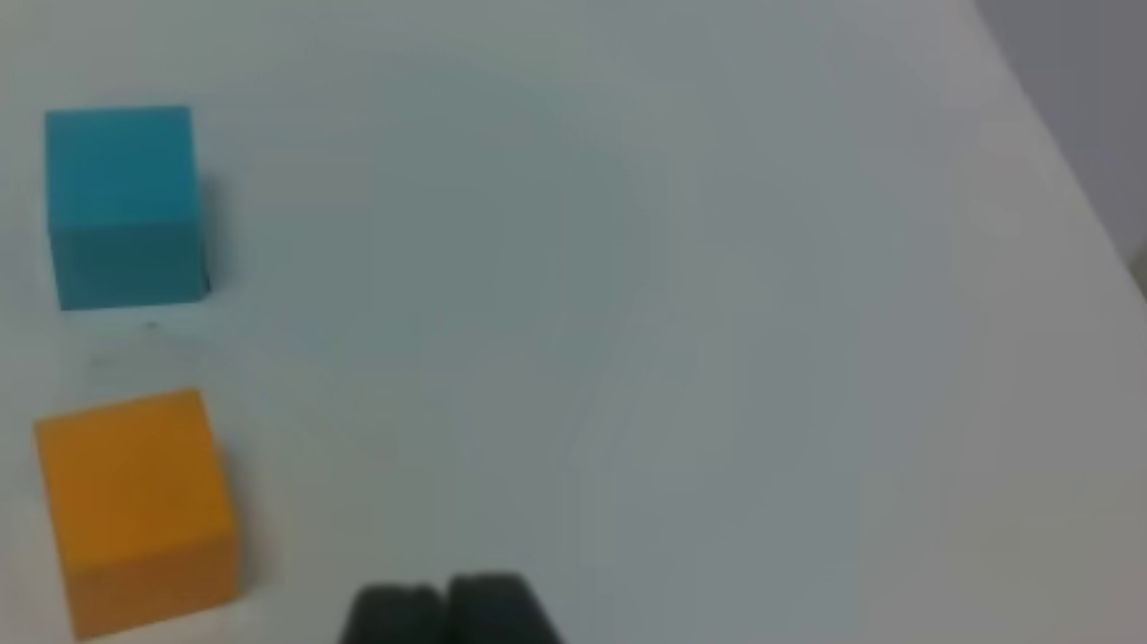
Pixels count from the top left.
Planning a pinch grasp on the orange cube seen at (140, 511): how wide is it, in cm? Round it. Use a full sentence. The real-world width of the orange cube seen at (140, 511) is close to 4 centimeters.
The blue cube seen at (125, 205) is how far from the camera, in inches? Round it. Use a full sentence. The estimated depth of the blue cube seen at (125, 205) from the camera is 16 inches.
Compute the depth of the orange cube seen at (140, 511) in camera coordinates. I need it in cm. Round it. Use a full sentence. In this image, the depth of the orange cube seen at (140, 511) is roughly 35 centimeters.
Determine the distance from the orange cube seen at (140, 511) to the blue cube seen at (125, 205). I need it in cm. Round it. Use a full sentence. In the real scene, the orange cube seen at (140, 511) and the blue cube seen at (125, 205) are separated by 9 centimeters, point to point.
